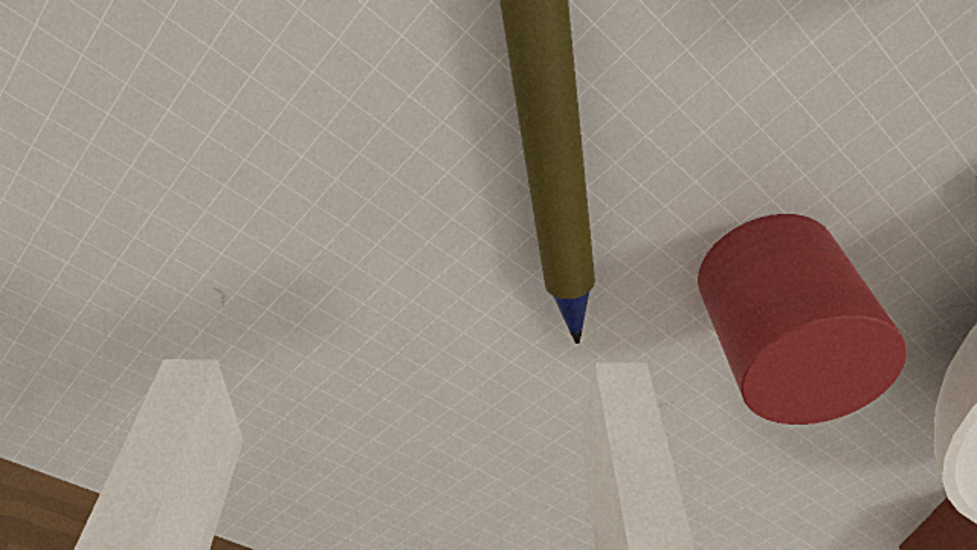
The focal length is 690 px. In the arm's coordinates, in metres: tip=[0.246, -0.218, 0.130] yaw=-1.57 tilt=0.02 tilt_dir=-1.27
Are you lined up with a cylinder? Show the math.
Cylinder: at (797, 321)
Going straight down, the gripper lands at: (422, 230)
Gap right in the picture: about 0.078 m
Gap up in the picture: about 0.003 m
Picture right, in the arm's axes = (cos(yaw), sin(yaw)) = (cos(-1.57), sin(-1.57)) = (0.001, -1.000)
Picture up, in the arm's axes = (-sin(yaw), cos(yaw)) = (1.000, 0.001)
Move = gap right * picture right + gap up * picture up = 0.078 * (0.001, -1.000) + 0.003 * (1.000, 0.001) = (0.003, -0.078) m
Goal = tip + move = (0.246, -0.218) + (0.003, -0.078) = (0.249, -0.296) m
Distance to move = sqrt(0.003^2 + (-0.078)^2) = 0.078 m
Lined up (within 0.02 m)? 0.078 >= 0.02, so no
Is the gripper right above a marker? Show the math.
Marker: at (553, 148)
Going straight down, the gripper lands at: (422, 230)
Gap right in the picture: about 0.028 m
Gap up in the picture: about 0.029 m
Picture right, in the arm's axes = (cos(yaw), sin(yaw)) = (cos(-1.57), sin(-1.57)) = (0.001, -1.000)
Picture up, in the arm's axes = (-sin(yaw), cos(yaw)) = (1.000, 0.001)
Move = gap right * picture right + gap up * picture up = 0.028 * (0.001, -1.000) + 0.029 * (1.000, 0.001) = (0.029, -0.028) m
Goal = tip + move = (0.246, -0.218) + (0.029, -0.028) = (0.275, -0.246) m
Distance to move = sqrt(0.029^2 + (-0.028)^2) = 0.040 m
Lined up (within 0.02 m)? 0.040 >= 0.02, so no
